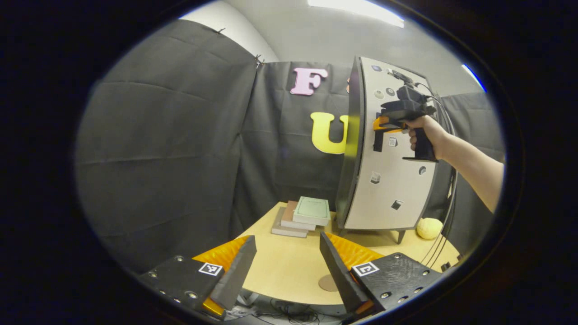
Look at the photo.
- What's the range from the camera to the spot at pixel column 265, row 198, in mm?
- 1106 millimetres.
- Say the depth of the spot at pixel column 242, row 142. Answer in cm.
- 108.1 centimetres.
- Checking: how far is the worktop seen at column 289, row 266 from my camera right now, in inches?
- 14.7 inches.
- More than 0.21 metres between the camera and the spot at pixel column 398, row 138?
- Yes.
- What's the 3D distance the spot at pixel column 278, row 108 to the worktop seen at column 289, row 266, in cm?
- 113.4 centimetres.
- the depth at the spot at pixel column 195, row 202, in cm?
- 75.4 centimetres.
